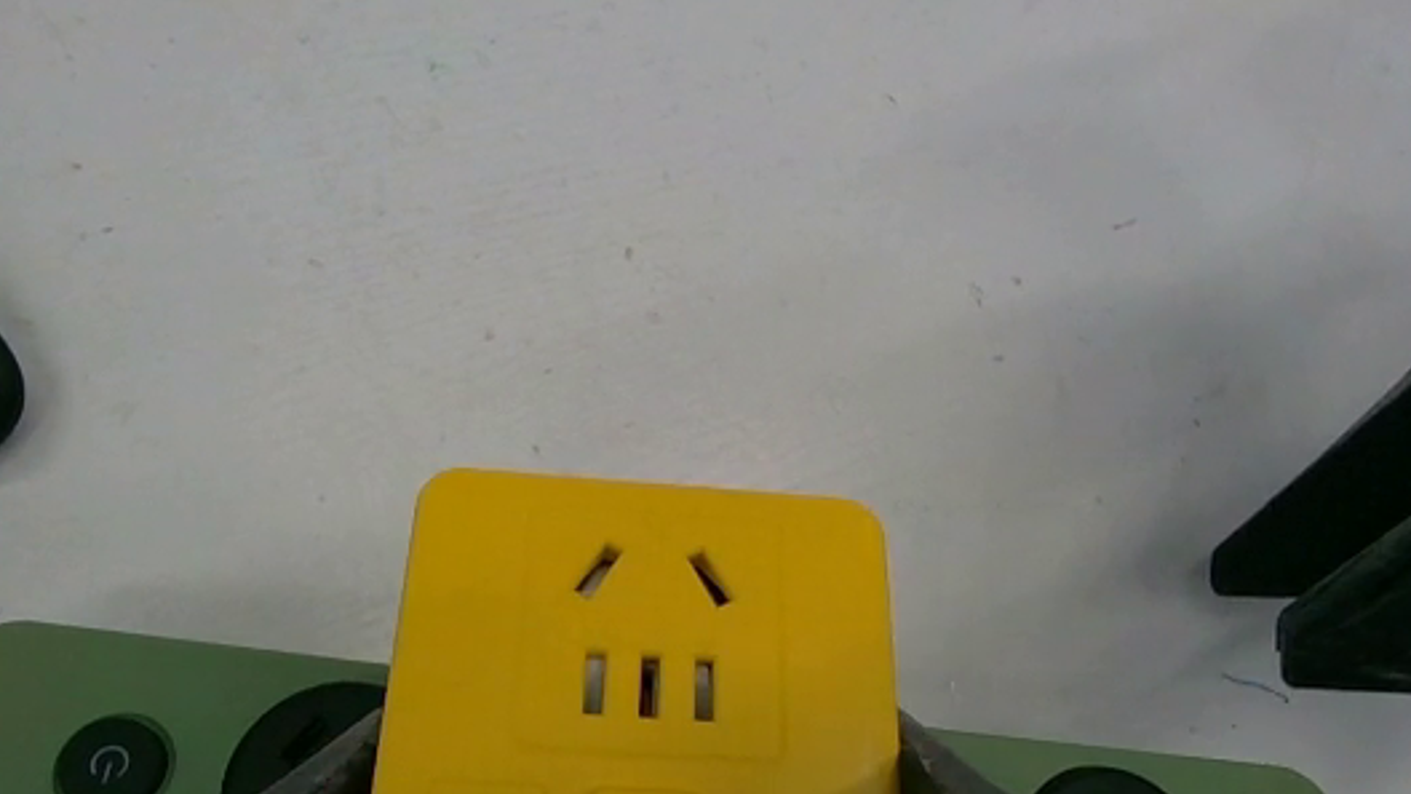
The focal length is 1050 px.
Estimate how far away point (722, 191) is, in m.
0.283
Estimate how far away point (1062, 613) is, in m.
0.276
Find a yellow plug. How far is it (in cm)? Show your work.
Pixel: (637, 784)
Edge pixels: (384, 719), (896, 744)
Size in pixels = sqrt((896 - 384)^2 + (744 - 719)^2) = 513 px
Actual size: about 5.7 cm
Distance = focal length * actual size / size in pixels = 1050 * 5.7 / 513 = 11.7 cm
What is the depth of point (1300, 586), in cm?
26.3
